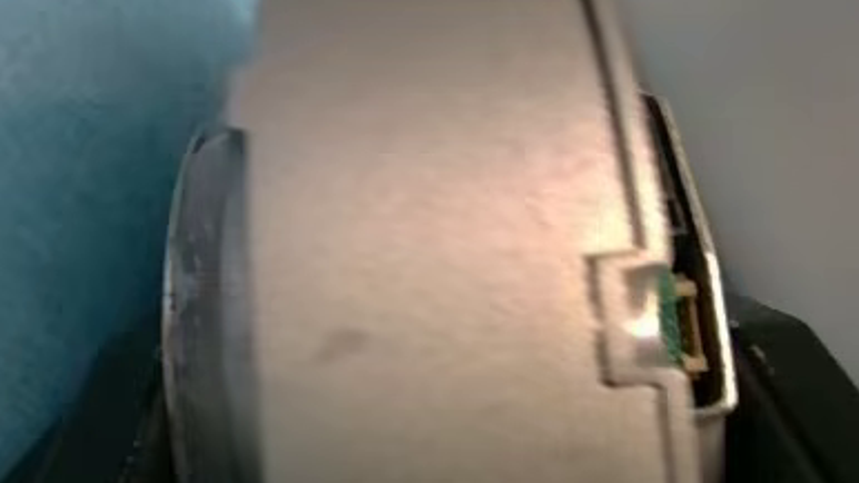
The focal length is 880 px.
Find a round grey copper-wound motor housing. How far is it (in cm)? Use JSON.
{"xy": [443, 406], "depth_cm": 5.9}
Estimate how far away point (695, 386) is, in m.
0.07
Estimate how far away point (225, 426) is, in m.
0.07
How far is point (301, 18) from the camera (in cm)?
7.3
